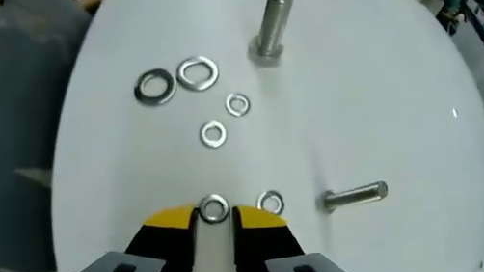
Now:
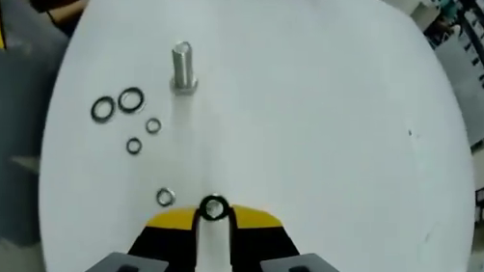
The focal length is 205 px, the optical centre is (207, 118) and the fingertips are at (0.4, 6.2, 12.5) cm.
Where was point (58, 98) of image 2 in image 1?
[75, 86]
